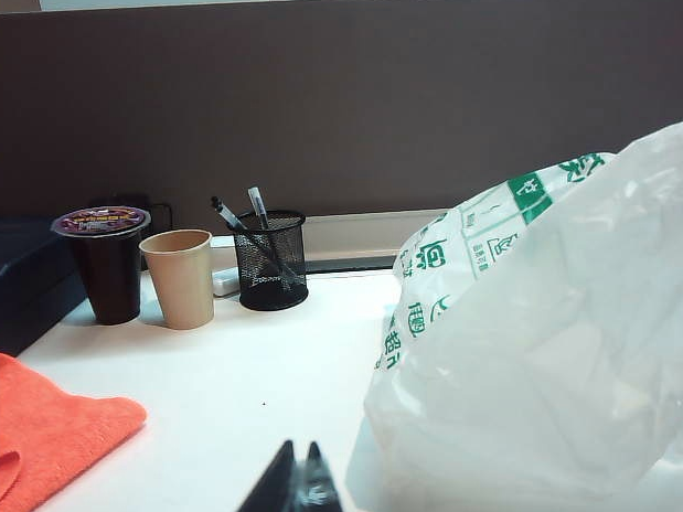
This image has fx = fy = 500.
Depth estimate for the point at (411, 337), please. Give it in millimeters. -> 336
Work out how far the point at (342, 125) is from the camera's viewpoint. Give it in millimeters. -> 725
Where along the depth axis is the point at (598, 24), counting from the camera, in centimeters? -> 69.2
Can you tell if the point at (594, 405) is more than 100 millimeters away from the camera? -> yes
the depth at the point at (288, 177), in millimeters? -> 749
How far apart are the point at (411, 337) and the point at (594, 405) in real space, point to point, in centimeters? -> 11.8
